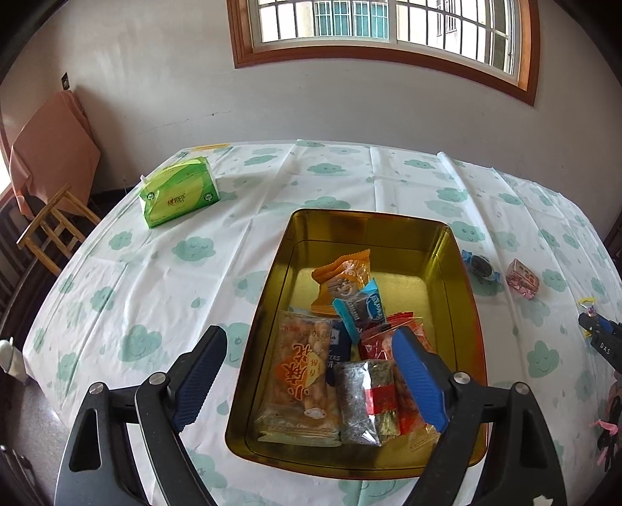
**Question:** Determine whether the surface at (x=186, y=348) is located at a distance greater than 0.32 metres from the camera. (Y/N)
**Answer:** N

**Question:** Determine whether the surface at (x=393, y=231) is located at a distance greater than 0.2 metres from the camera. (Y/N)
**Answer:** Y

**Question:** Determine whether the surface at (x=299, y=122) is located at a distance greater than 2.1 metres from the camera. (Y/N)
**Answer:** N

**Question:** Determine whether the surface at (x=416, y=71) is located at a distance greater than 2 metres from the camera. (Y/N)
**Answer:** N

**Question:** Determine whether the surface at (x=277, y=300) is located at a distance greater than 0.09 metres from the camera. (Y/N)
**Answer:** Y

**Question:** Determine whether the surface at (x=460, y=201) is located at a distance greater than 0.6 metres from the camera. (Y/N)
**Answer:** N

